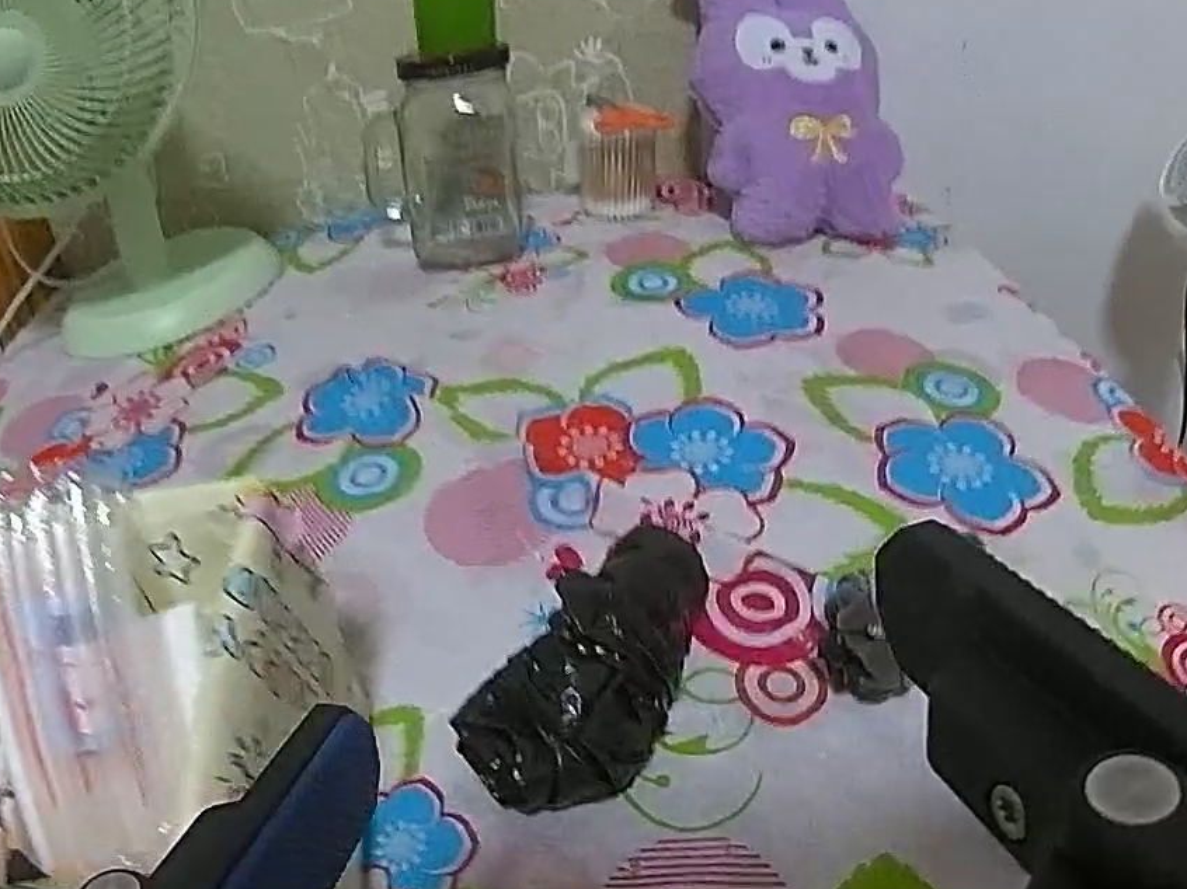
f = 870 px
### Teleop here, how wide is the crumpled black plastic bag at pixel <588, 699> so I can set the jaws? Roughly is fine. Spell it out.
Five centimetres

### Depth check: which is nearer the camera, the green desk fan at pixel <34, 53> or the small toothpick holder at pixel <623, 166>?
The green desk fan

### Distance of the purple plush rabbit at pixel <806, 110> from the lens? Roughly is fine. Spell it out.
Fifty-four centimetres

